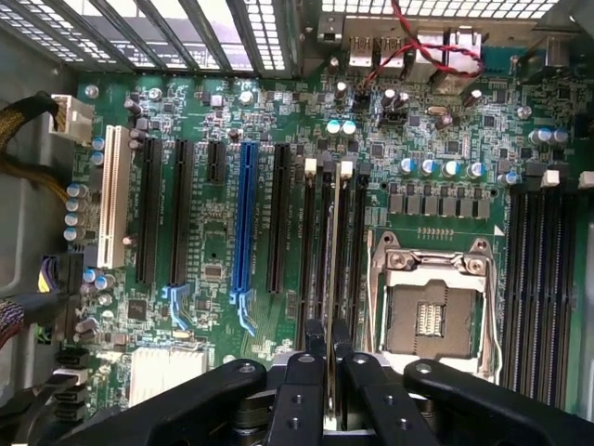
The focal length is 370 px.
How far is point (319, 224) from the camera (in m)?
0.221
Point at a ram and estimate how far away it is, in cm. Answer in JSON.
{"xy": [329, 269], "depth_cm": 21.6}
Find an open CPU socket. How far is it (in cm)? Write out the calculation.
Location: (431, 312)
Edge pixels: (384, 302), (496, 310)
Size in pixels = √((496 - 384)² + (310 - 302)²) = 112 px
Real size ≈ 6.6 cm
Distance = focal length × real size / size in pixels = 370 × 6.6 / 112 = 21.8 cm
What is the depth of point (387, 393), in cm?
8.9
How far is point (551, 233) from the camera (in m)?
0.214
